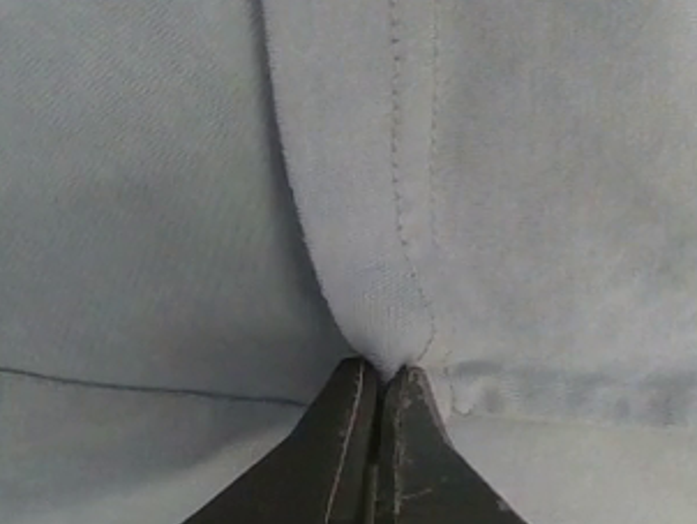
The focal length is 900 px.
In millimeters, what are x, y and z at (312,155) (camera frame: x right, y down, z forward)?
(-5, -16, 137)

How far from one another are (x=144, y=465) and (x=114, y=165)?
52 millimetres

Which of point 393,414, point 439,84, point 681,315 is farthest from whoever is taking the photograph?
point 681,315

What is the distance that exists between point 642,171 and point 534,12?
34 mm

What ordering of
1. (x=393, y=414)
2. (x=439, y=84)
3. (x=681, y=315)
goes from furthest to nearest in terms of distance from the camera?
(x=681, y=315) > (x=439, y=84) > (x=393, y=414)

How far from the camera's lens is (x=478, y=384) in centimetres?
16.3

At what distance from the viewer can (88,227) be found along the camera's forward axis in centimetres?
13.6

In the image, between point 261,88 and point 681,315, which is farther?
point 681,315

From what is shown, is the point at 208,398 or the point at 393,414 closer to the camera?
the point at 393,414

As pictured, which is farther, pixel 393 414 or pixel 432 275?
pixel 432 275

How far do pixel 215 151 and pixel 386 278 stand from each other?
0.034m

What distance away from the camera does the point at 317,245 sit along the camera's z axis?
0.143 metres

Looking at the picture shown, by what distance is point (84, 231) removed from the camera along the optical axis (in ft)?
0.447

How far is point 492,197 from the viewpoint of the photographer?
14.9 centimetres

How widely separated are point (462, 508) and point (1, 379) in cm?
8.6

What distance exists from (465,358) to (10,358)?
7.4 centimetres

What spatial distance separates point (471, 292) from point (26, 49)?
0.079 metres

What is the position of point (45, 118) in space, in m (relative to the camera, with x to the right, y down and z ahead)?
(-0.042, -0.020, 0.128)

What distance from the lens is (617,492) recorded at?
186 millimetres

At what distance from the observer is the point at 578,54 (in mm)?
141

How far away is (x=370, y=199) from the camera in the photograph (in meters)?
0.142

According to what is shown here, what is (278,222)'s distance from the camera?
0.468 feet

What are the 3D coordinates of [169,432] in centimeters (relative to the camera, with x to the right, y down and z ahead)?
(-2.9, 2.8, 15.4)
